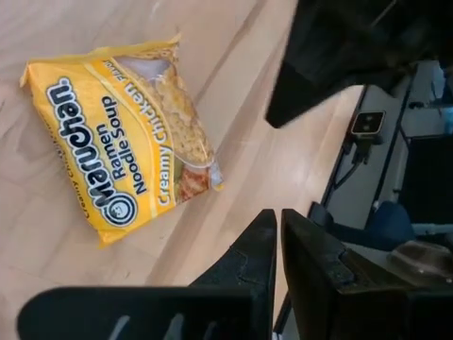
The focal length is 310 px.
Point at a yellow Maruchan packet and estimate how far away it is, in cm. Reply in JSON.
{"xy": [114, 105], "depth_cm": 20.0}
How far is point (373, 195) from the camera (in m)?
2.29
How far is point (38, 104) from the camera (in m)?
0.18
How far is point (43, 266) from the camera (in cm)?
20.3
